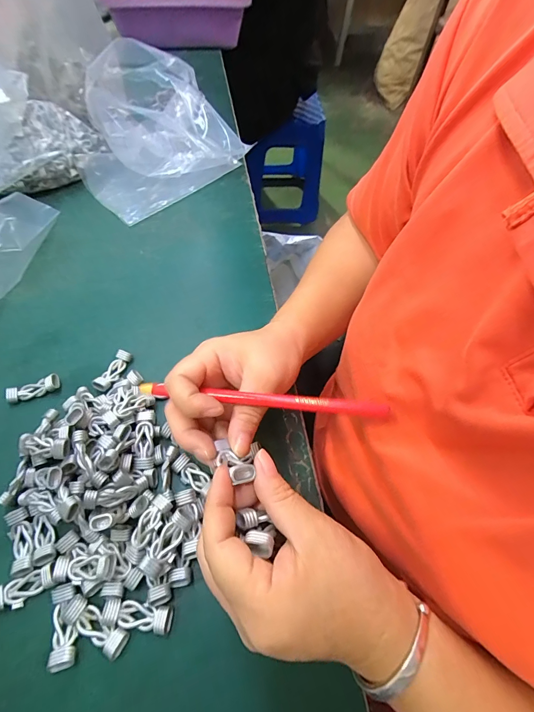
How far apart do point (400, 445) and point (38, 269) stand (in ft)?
1.41

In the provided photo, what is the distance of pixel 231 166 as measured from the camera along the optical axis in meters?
0.47

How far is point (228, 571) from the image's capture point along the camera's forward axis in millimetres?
157

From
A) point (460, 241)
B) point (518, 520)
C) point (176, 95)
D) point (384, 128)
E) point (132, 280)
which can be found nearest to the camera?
point (518, 520)

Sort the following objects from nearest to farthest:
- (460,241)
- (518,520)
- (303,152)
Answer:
(518,520) < (460,241) < (303,152)

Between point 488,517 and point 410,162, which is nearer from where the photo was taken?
point 488,517

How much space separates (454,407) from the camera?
174 mm

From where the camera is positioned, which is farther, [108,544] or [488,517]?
[108,544]

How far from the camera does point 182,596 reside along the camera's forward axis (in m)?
0.24

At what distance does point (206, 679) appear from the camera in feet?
0.71

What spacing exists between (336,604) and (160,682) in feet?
0.49

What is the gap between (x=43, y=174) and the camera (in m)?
0.43

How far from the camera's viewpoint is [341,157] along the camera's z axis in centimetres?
161.8

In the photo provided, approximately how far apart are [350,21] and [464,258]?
2015 mm

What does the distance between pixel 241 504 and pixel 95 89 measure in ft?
1.93

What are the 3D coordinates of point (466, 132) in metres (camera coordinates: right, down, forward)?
(0.099, -0.112, 0.172)

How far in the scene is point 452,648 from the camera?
0.532ft

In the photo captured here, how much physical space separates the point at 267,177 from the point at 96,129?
3.635 feet

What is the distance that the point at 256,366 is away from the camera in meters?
0.24

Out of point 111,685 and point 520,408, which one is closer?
point 520,408

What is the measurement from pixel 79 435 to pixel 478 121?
0.31 m

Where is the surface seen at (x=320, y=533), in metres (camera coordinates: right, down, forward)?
(0.026, 0.090, 0.173)

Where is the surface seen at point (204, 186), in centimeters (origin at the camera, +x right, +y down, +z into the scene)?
(-9.0, -23.8, 46.6)
